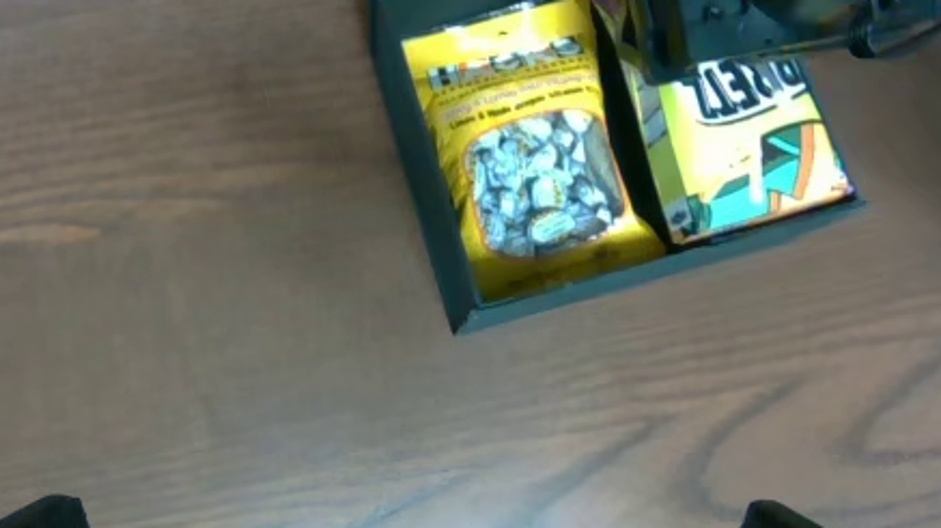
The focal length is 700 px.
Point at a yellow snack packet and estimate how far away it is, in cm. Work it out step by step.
Location: (502, 70)
Endpoints: (492, 15), (574, 281)
Span in the image = √((574 − 492)² + (281 − 15)²) = 278 px
Real span ≈ 16.3 cm
Distance from the camera = focal length × real span ÷ span in the image = 700 × 16.3 ÷ 278 = 41.0 cm
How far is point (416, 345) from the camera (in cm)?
39.2
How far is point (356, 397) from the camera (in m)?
0.387
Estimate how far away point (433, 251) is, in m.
0.384
